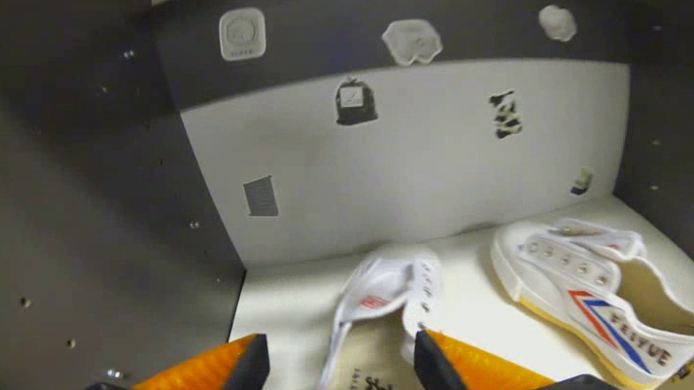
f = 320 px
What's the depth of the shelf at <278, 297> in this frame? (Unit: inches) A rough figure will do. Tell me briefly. Its depth is about 11 inches.
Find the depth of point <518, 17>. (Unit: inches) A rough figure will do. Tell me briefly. Around 8 inches.
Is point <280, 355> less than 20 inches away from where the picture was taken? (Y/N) Y
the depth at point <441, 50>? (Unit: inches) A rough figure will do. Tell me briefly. The depth is 8 inches.
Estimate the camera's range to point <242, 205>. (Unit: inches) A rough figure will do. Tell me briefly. Point <242, 205> sits about 11 inches away.
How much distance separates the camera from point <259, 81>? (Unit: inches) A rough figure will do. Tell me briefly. Somewhere near 9 inches.
